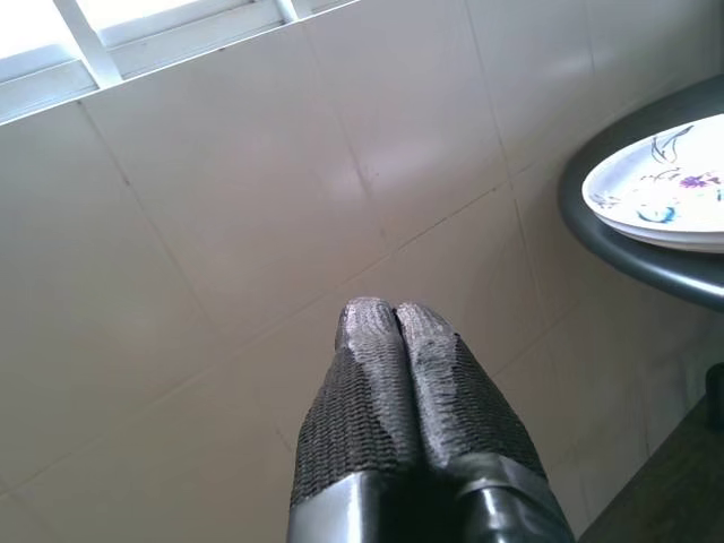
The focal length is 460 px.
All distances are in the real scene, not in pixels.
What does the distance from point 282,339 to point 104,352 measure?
0.147 m

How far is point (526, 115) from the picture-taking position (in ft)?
1.779

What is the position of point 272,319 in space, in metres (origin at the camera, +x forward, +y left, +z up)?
(0.425, 0.087, -0.045)

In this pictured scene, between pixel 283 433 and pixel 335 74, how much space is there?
1.131 ft

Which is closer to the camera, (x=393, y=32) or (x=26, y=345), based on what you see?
(x=26, y=345)

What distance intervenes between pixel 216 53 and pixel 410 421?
14.67 inches

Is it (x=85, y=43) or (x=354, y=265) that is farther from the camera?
(x=354, y=265)

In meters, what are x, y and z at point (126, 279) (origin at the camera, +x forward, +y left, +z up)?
(0.356, 0.187, -0.007)

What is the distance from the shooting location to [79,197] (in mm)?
330

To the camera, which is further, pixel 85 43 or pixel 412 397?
pixel 85 43

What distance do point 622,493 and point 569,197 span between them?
698mm

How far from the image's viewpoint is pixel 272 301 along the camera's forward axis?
422 mm

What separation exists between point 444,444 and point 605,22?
2.258 feet

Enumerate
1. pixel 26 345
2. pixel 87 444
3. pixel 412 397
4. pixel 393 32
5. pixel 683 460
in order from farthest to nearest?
pixel 683 460 → pixel 393 32 → pixel 87 444 → pixel 26 345 → pixel 412 397

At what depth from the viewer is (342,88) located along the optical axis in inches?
16.42

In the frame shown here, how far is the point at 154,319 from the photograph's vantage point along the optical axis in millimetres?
372

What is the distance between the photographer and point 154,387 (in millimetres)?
383

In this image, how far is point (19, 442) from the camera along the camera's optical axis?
342 mm

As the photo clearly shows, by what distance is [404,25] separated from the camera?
0.438 m

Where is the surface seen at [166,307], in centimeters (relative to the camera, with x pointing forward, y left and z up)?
(37.6, 16.3, -2.9)

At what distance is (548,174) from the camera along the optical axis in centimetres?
58.0

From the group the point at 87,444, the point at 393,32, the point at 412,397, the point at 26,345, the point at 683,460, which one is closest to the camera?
the point at 412,397
